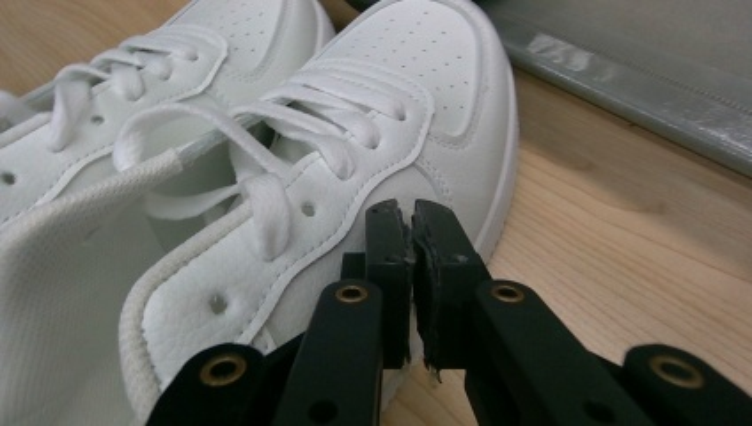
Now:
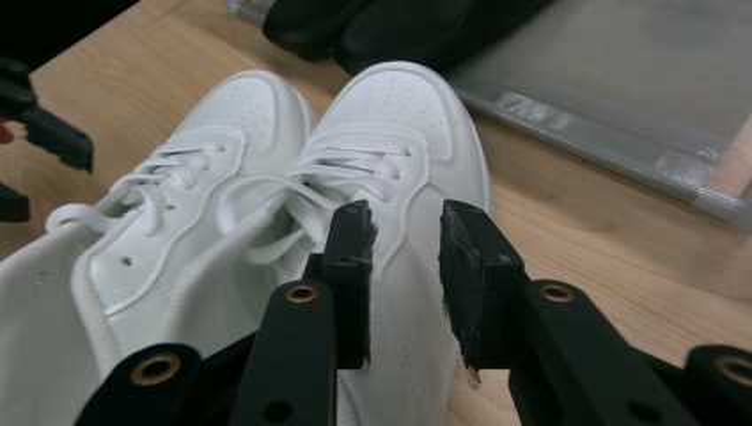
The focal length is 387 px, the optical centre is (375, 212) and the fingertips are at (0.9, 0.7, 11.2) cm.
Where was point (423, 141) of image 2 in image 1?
[429, 103]
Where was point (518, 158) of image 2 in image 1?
[551, 118]
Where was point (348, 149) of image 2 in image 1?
[328, 93]
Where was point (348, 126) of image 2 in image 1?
[345, 62]
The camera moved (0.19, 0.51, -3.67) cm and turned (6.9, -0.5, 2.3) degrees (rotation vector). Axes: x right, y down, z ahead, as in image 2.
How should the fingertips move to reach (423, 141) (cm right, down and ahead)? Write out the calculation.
Same point in image 1: (429, 103)
Lens distortion: small
With the camera's turn undone = (429, 103) rotated by (-6.9, 0.5, -2.3) degrees = (428, 150)
Disparity in y = 150 − 141 = 9 px, too small to triangulate
Depth ≈ 17.3 cm
Right of the camera = (x − centre x) × depth ÷ focal length = (423 − 375) × 17.3 ÷ 387 = 2.1 cm
Down from the camera = (y − centre y) × depth ÷ focal length = (141 − 212) × 17.3 ÷ 387 = -3.2 cm
From the fingertips = (right, down, depth) − fingertips = (2.1, -3.2, 17.3) − (0.9, 0.7, 11.2) = (1.2, -3.9, 6.1) cm
Is that point where the fingertips would close? no
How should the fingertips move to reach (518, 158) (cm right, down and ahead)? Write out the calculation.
Same point in image 1: (551, 118)
Lens distortion: small
With the camera's turn undone = (551, 118) rotated by (-6.9, 0.5, -2.3) degrees = (548, 159)
Disparity in x = 548 − 518 = 30 px
Pixels from centre = 548 − 375 = 173 px
Depth = (focal length × move right − pixels from centre × move ahead) ÷ disparity = (387 × 0.19 − 173 × (-3.67)) ÷ 30 = (73.53 − (-634.91)) ÷ 30 = 708.44 ÷ 30 = 23.6 cm
Right of the camera = (x − centre x) × depth ÷ focal length = (518 − 375) × 23.6 ÷ 387 = 8.7 cm
Down from the camera = (y − centre y) × depth ÷ focal length = (158 − 212) × 23.6 ÷ 387 = -3.3 cm
From the fingertips = (right, down, depth) − fingertips = (8.7, -3.3, 23.6) − (0.9, 0.7, 11.2) = (7.8, -4.0, 12.4) cm
Is that point where the fingertips would close? no
